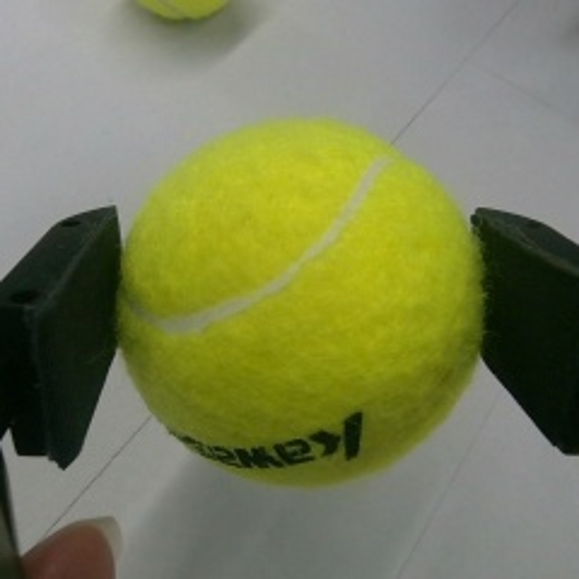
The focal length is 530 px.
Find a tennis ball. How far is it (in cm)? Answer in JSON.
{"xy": [300, 297], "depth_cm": 8.0}
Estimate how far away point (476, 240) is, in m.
0.103
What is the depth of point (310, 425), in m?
0.083
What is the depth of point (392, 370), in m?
0.082
